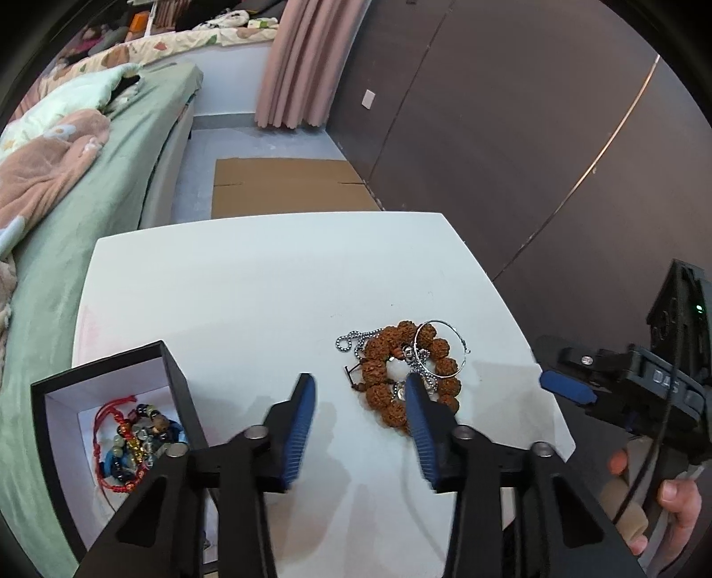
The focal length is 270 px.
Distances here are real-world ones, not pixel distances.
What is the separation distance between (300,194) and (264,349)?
971 millimetres

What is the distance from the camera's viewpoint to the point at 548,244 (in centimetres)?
51.6

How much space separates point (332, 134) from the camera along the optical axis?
1.379 meters

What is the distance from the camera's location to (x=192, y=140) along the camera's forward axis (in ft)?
3.470

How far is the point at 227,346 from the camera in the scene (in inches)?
7.11

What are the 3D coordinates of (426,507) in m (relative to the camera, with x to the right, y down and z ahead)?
(0.049, 0.143, 0.155)

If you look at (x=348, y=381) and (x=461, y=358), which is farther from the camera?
(x=461, y=358)

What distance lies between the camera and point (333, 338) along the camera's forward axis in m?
0.212

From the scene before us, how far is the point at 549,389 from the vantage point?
0.191m

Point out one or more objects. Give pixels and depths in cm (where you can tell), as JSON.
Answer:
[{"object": "ball chain", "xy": [354, 343]}, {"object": "white bench", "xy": [267, 285], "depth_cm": 22.0}, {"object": "brown bead bracelet", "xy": [403, 374]}, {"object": "black box", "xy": [176, 387], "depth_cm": 11.0}]

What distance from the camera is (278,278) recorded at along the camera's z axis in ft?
0.742

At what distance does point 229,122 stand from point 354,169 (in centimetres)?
83.0

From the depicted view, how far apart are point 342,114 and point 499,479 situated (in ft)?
5.378

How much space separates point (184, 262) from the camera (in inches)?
7.99

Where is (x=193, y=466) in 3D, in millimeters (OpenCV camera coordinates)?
(-49, 47, 60)

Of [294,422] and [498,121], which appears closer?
[294,422]

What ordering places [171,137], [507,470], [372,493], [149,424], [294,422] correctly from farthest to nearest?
1. [171,137]
2. [372,493]
3. [149,424]
4. [294,422]
5. [507,470]

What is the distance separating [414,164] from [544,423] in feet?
2.996
